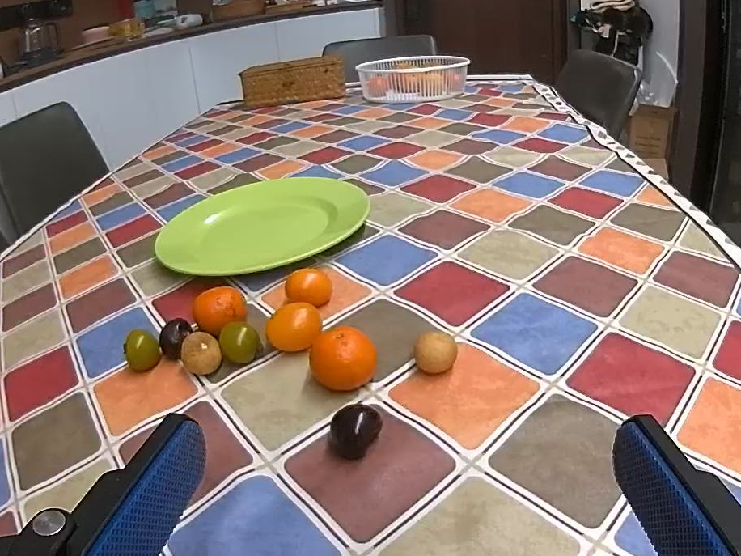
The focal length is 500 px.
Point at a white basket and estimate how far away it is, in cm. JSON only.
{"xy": [422, 78], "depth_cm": 101.6}
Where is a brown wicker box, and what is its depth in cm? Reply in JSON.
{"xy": [310, 78], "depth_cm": 112.4}
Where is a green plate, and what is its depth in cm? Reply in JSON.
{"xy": [269, 224], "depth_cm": 50.2}
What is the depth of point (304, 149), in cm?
76.4
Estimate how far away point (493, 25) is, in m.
2.38
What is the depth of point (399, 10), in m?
2.27
